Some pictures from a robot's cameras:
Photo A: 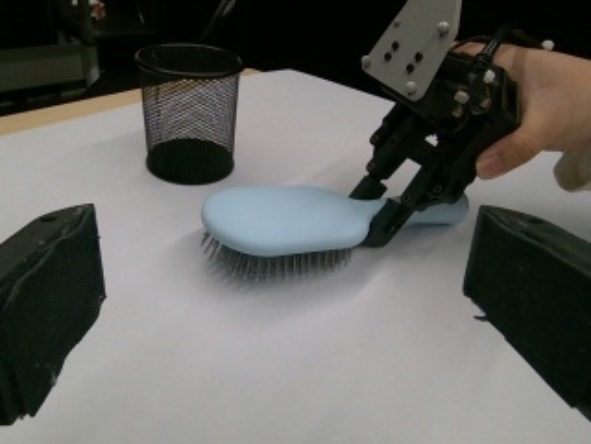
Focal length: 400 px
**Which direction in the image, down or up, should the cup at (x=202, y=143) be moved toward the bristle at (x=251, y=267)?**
down

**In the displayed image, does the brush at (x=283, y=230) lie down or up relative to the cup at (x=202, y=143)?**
down

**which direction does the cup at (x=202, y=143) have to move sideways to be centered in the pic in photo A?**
right

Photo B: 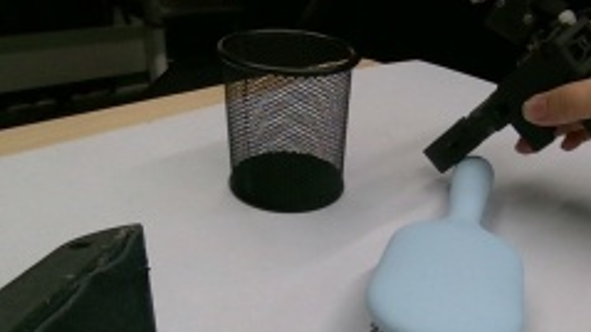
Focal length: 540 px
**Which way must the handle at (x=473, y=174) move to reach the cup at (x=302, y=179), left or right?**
left

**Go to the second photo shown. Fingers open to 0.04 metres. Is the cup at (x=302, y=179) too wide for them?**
yes

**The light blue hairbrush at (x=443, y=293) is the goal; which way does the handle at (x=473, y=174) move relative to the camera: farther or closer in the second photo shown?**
closer

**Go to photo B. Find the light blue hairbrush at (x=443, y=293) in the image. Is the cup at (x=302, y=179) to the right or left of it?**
left

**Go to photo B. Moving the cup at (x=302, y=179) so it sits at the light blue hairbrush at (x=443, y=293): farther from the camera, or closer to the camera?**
closer

